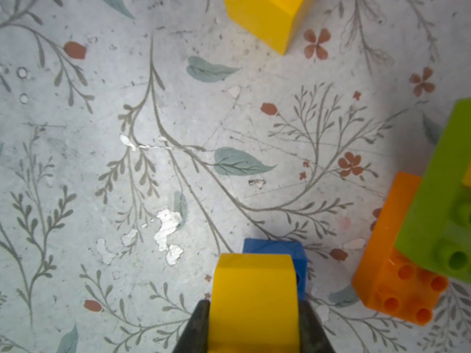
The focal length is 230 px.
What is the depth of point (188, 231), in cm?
12.9
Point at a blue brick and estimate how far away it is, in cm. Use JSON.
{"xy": [254, 245], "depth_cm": 12.2}
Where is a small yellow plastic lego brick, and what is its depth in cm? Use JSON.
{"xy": [254, 319], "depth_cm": 8.4}
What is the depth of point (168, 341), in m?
0.141
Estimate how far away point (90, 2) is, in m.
0.112
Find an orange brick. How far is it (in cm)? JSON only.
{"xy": [397, 289], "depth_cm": 10.9}
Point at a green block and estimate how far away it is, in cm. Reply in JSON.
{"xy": [463, 233], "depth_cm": 8.5}
